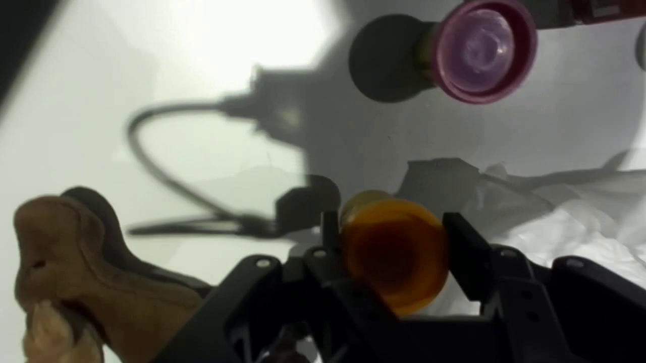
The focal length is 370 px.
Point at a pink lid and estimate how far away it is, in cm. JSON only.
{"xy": [485, 34], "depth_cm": 18.0}
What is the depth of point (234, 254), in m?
0.27
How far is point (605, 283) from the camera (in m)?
0.11
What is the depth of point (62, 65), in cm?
21.7
